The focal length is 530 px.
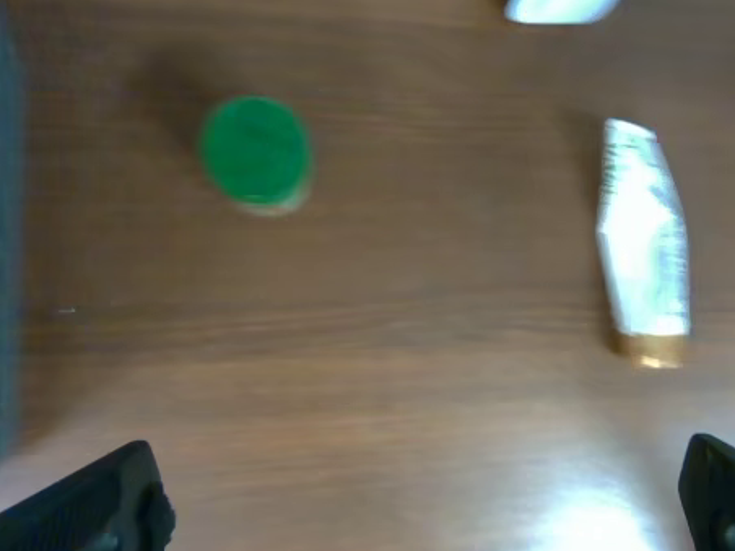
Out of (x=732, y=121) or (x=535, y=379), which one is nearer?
(x=535, y=379)

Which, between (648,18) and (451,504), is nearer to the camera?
(451,504)

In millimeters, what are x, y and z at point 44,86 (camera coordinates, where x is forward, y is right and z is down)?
(420, -239, -140)

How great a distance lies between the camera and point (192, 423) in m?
0.42

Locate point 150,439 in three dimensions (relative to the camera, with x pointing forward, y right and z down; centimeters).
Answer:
(41.2, -16.1, 12.3)

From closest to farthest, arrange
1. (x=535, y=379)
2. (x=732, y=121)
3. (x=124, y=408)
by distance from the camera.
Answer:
(x=124, y=408) < (x=535, y=379) < (x=732, y=121)

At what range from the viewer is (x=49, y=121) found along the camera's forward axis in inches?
16.48

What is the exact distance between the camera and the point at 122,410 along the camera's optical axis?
412 millimetres

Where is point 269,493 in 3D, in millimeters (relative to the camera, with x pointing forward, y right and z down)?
(418, -75, 170)

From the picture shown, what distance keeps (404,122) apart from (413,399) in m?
0.23

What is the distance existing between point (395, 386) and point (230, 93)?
0.27 m

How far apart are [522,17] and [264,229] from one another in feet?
0.95

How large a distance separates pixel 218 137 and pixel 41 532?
0.30 metres

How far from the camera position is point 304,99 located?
0.44 m

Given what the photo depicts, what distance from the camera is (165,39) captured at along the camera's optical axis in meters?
0.43

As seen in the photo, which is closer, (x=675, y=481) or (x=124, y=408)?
(x=124, y=408)

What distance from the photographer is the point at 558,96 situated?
1.502 ft

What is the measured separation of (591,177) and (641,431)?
0.23m

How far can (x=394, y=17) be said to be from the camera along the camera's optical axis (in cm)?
44.7

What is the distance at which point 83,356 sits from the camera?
412mm

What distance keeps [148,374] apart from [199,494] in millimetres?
99

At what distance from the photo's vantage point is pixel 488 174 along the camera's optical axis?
1.469 feet

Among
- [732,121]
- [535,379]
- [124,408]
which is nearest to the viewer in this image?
[124,408]
